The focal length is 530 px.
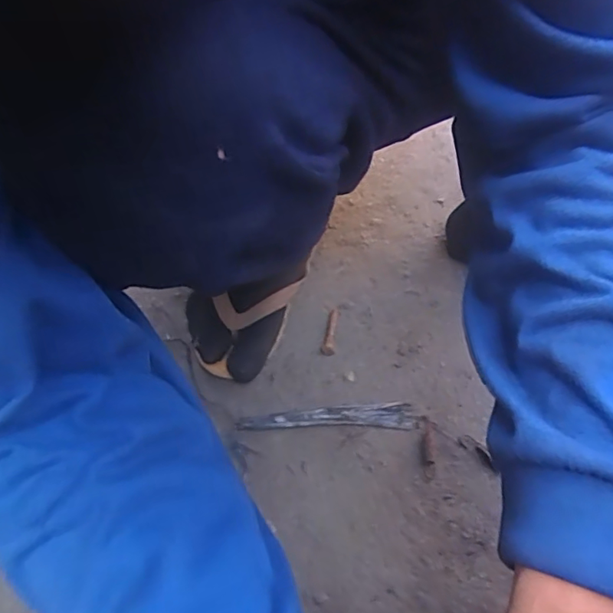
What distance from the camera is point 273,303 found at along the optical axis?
51.8 centimetres

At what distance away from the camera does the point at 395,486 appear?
43.5 cm

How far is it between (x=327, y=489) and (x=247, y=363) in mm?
137

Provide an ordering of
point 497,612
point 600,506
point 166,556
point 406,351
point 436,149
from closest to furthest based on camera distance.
point 600,506 → point 166,556 → point 497,612 → point 406,351 → point 436,149

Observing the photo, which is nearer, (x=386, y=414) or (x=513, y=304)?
(x=513, y=304)

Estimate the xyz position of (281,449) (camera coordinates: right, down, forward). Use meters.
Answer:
(-0.021, 0.124, 0.454)

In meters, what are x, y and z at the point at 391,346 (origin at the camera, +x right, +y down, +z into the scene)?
(0.086, 0.041, 0.527)

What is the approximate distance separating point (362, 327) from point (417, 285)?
8.4 cm

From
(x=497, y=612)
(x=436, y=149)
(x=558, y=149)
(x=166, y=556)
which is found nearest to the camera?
(x=166, y=556)

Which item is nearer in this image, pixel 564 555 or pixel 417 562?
pixel 564 555

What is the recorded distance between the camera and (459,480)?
438mm

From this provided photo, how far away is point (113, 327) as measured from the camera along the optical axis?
22.9 cm

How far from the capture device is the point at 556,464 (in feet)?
0.59

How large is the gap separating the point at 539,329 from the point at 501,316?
1.23 inches

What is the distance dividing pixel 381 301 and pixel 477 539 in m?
0.25

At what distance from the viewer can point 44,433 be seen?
0.705 feet

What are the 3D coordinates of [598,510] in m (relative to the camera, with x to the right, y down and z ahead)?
(0.098, 0.068, 0.170)

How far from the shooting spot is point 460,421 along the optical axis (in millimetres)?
467

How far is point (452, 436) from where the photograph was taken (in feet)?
1.52

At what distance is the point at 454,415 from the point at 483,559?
123 millimetres

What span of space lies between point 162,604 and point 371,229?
1.634 ft

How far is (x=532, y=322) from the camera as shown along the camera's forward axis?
0.719ft
